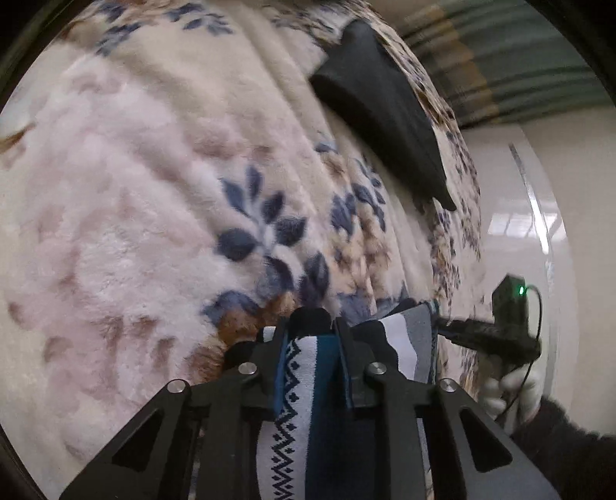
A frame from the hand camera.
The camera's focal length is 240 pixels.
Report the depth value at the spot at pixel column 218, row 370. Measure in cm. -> I'd say 10.5 centimeters.
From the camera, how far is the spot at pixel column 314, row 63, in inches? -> The camera is 7.9 inches from the spot at pixel column 314, row 63.
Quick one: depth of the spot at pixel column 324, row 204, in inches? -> Somewhere near 7.0 inches.
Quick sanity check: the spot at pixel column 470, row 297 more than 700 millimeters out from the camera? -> nope
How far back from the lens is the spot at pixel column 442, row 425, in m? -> I'd say 0.050 meters.
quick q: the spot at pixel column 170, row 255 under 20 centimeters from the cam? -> yep
